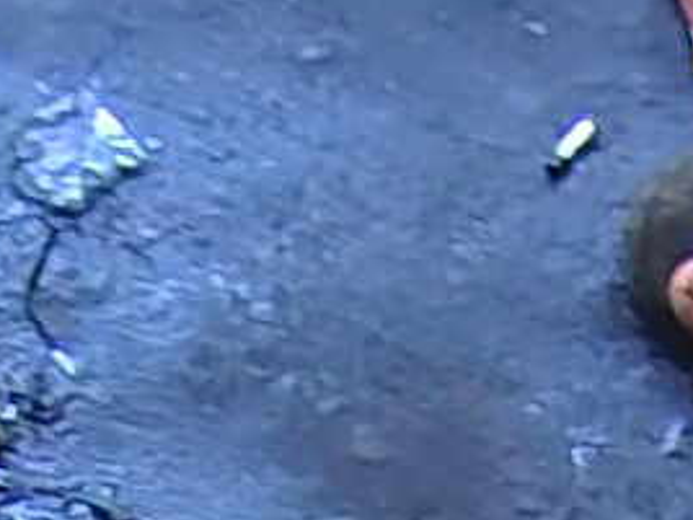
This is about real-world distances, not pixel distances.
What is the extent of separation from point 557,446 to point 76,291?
0.637 ft

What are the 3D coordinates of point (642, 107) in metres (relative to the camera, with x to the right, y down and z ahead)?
(0.131, -0.067, 0.663)

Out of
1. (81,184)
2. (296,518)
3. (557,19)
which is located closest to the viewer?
(296,518)

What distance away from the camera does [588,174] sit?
636 millimetres

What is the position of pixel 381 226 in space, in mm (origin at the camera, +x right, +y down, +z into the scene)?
(14, -14, 615)

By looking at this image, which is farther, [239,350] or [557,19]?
[557,19]

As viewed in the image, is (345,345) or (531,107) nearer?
(345,345)

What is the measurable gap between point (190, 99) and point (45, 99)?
6.1 cm

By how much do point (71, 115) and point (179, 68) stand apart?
0.051 meters

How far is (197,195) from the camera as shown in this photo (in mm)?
612

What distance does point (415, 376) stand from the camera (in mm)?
582

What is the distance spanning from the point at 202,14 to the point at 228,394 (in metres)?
0.186

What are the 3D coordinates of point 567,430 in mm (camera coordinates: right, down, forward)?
(84, 65, 575)

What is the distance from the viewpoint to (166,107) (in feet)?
2.086

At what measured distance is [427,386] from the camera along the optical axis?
0.579m

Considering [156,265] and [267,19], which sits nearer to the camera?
[156,265]

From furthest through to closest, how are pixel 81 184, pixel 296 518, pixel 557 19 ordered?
1. pixel 557 19
2. pixel 81 184
3. pixel 296 518

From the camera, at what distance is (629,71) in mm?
672

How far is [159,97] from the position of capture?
2.091 ft

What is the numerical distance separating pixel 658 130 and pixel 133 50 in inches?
9.09

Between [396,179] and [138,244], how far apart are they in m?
0.111

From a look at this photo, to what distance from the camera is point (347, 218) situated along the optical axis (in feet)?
2.019

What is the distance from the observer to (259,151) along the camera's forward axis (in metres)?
0.625
